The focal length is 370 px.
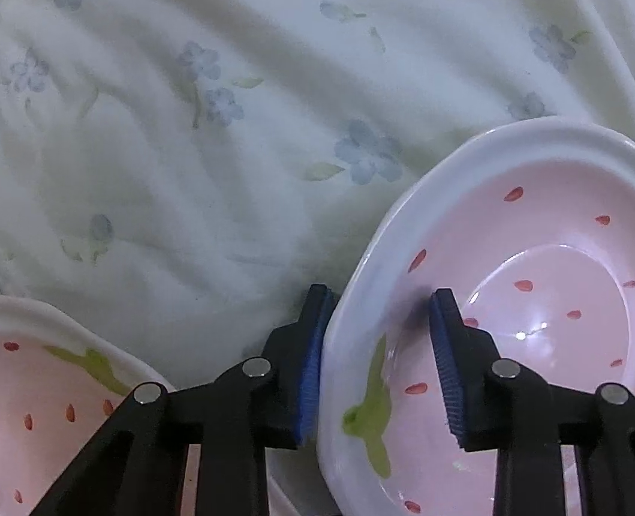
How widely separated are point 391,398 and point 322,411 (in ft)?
0.102

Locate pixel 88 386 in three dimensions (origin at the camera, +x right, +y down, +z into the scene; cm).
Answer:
(-8.7, 5.0, 11.3)

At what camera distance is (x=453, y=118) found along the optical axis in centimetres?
12.0

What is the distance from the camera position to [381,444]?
0.387 ft

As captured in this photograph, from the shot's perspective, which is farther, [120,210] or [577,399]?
[120,210]

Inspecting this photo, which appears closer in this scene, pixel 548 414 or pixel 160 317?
pixel 548 414

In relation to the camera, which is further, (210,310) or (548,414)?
(210,310)

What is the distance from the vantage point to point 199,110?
0.379 feet

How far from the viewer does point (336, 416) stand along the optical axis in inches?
4.06

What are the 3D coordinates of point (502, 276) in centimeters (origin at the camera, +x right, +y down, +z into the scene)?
(6.9, 0.8, 12.8)

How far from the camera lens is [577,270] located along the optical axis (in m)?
0.130

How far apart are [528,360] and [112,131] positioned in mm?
184

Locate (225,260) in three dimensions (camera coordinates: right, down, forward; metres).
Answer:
(-0.031, 0.001, 0.122)

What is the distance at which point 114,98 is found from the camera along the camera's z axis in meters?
0.113

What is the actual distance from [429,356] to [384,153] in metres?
0.073

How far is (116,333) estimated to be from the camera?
0.396ft

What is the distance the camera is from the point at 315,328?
100mm

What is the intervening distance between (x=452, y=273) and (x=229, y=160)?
85mm

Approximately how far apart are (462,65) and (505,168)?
45 mm

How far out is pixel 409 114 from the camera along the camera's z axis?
0.119m

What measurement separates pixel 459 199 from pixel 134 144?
11.2 cm
